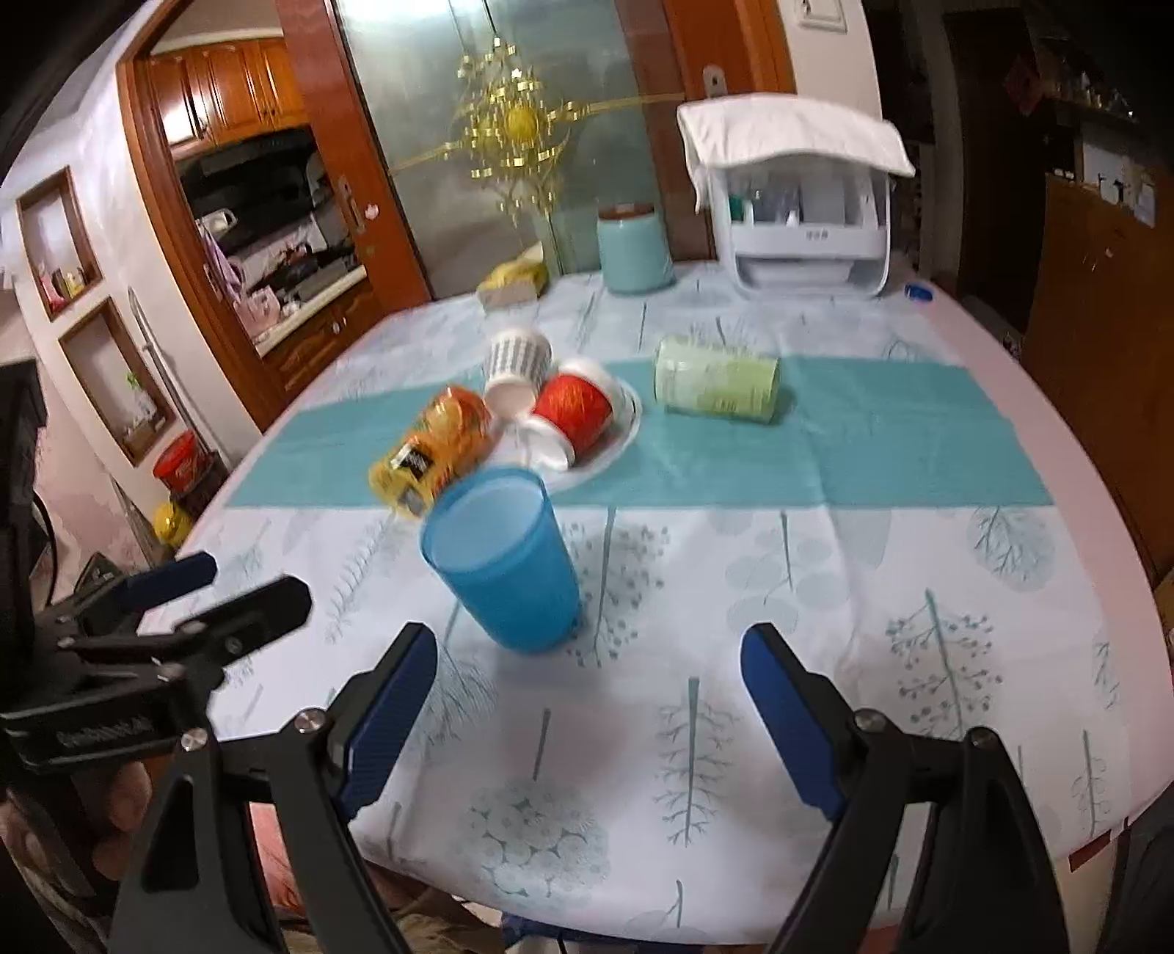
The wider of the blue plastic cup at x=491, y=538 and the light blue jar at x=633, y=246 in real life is the light blue jar.
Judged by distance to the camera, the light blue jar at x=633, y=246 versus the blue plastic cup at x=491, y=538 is farther.
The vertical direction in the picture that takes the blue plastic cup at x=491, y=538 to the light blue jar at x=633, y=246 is up.
